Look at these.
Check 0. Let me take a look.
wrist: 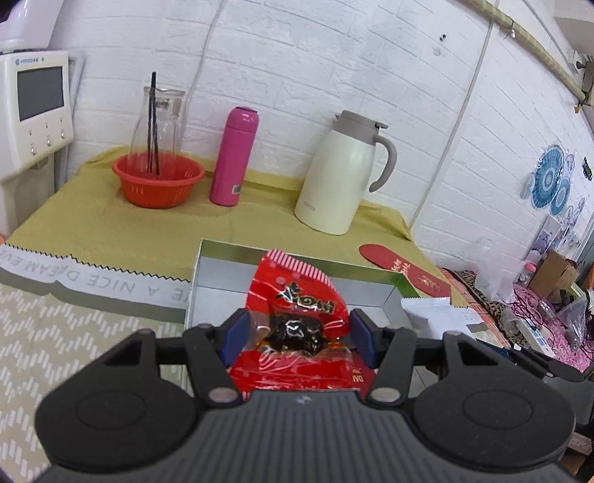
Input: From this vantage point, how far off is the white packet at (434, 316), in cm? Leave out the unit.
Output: 22.7
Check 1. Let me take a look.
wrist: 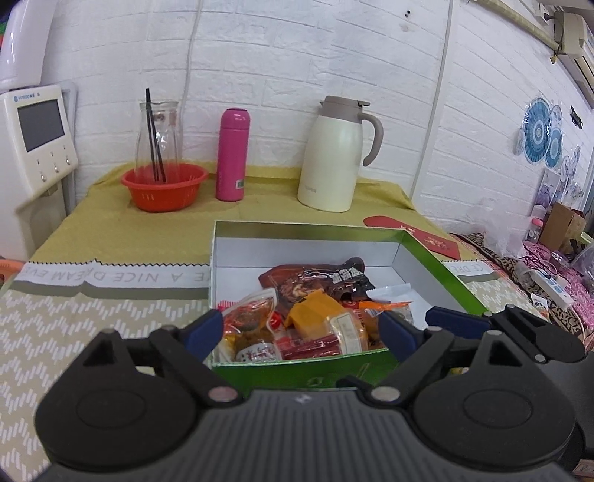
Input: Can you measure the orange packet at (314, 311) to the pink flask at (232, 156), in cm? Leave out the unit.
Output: 40.5
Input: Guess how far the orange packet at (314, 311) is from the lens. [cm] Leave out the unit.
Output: 26.4
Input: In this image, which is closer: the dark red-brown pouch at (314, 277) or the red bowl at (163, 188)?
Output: dark red-brown pouch
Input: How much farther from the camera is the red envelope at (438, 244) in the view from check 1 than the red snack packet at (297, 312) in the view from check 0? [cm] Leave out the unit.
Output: 41.4
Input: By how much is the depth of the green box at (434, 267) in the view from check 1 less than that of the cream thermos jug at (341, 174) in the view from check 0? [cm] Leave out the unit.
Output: 20.1
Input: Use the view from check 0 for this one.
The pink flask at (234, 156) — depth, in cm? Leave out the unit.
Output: 50.1
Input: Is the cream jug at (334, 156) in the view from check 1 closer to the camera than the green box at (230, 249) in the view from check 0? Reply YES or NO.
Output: NO
